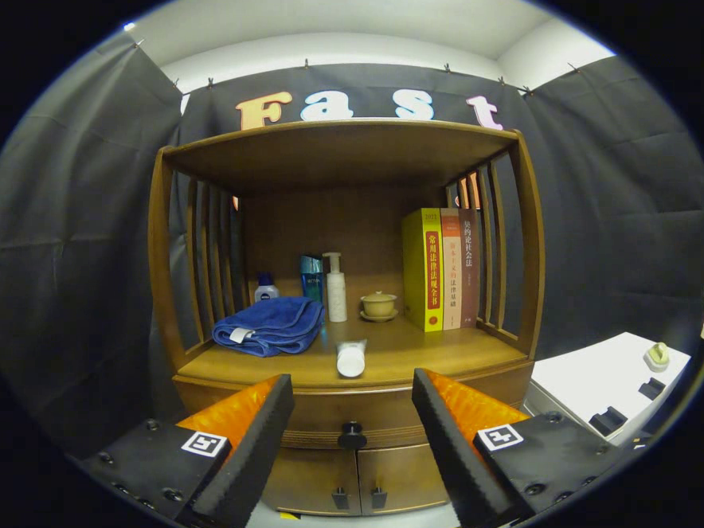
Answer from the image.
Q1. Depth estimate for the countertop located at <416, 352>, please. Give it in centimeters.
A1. 40.3

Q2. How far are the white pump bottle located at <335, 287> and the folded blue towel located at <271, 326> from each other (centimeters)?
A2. 23.0

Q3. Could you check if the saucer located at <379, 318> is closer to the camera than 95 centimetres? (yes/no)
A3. Yes

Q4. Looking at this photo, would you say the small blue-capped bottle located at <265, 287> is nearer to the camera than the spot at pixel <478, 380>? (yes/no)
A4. No

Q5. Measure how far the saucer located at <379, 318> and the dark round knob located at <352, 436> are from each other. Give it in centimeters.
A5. 33.9

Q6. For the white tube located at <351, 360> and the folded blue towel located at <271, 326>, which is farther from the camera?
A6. folded blue towel

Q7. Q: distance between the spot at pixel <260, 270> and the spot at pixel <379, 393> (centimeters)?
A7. 49.7

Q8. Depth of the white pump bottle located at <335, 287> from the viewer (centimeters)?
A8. 62.6

